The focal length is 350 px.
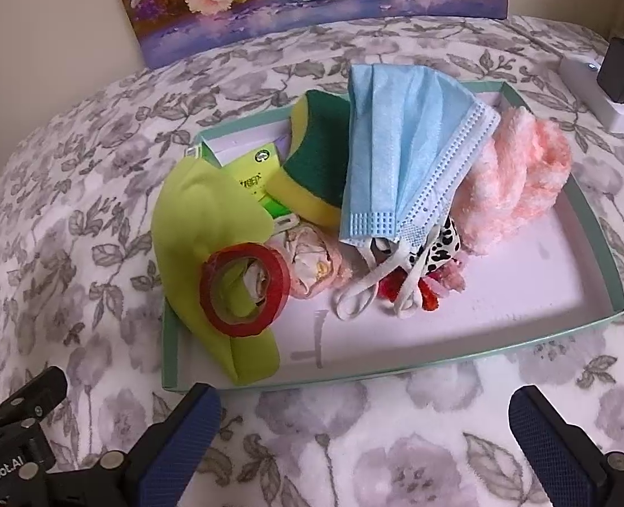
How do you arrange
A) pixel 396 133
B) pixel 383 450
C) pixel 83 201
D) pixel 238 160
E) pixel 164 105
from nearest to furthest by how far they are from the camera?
pixel 396 133 → pixel 383 450 → pixel 238 160 → pixel 83 201 → pixel 164 105

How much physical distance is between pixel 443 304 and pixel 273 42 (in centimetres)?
44.4

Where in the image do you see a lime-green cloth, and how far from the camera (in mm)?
(198, 220), 216 mm

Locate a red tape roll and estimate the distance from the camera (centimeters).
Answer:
(244, 292), 21.3 centimeters

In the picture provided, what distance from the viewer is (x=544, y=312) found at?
184mm

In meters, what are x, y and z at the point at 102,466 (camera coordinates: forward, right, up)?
(0.063, -0.055, -0.050)

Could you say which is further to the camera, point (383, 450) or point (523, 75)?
point (523, 75)

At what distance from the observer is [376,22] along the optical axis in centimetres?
42.2

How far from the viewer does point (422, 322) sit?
20.3 cm

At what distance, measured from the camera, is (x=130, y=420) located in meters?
0.22

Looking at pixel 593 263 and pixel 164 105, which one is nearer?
pixel 593 263

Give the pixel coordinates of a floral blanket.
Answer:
[401, 480]

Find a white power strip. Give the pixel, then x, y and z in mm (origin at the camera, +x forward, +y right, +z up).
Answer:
(602,99), at (242, 292, 174)

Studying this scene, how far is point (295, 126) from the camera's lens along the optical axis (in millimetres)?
241

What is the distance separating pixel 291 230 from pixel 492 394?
0.17 m

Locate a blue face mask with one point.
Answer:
[401,152]

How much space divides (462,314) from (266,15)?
0.51 m

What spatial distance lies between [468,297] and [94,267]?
337 millimetres

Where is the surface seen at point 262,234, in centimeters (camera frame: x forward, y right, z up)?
(21.8, -3.1, 1.2)

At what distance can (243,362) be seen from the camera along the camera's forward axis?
21.2 centimetres

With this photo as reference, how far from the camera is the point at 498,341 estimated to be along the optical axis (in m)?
0.18

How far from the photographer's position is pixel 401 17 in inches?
16.58
